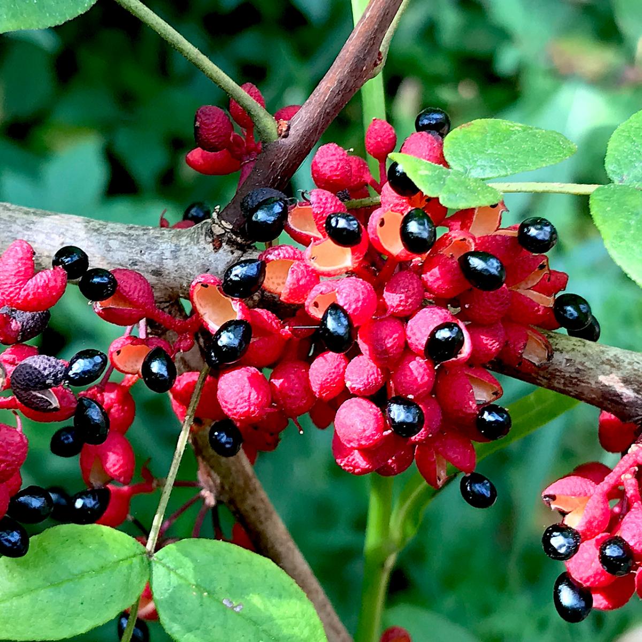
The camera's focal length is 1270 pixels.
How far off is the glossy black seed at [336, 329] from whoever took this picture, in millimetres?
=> 102 mm.
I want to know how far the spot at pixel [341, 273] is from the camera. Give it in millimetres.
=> 107 mm.
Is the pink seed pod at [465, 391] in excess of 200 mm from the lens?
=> No.
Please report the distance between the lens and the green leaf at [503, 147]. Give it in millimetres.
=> 105 mm.
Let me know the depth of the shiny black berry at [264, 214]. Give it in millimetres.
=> 107 mm.
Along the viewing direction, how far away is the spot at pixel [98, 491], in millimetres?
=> 116 mm.
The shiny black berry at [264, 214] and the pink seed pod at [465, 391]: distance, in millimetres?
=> 22 mm.
